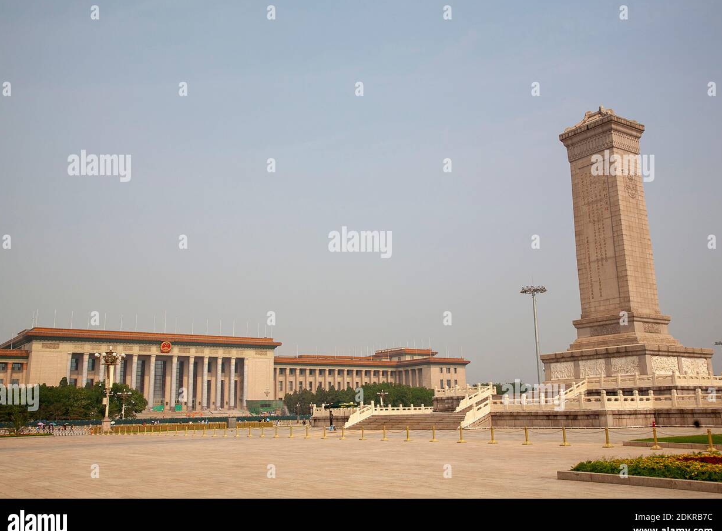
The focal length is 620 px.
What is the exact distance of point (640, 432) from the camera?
99.3 ft

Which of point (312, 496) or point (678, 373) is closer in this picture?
point (312, 496)

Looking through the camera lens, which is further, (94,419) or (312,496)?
(94,419)

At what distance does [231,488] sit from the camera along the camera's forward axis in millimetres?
12901

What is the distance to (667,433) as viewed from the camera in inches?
1128

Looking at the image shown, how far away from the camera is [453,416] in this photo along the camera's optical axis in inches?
1668

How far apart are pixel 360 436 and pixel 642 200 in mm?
30236

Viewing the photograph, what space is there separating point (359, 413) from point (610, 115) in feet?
106

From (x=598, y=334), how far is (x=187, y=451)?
3481 centimetres

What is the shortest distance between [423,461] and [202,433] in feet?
117

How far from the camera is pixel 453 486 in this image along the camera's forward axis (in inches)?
505

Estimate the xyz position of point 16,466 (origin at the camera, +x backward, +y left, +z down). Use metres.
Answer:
(-19.39, 10.77, 6.28)

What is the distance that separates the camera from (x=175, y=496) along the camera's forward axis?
38.4 feet

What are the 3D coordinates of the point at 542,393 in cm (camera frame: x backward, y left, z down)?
(-4096, -1195, 844)

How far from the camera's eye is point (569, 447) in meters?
23.8

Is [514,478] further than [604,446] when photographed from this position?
No

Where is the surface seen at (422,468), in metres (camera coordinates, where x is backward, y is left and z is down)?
(-16.87, -1.67, 5.50)

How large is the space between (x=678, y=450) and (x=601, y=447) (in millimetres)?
3060

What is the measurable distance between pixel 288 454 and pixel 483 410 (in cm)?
2134

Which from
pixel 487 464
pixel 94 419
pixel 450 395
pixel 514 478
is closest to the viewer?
pixel 514 478

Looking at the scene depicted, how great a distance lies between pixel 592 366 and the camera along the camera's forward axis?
47.6 metres

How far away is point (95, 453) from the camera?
25649 millimetres
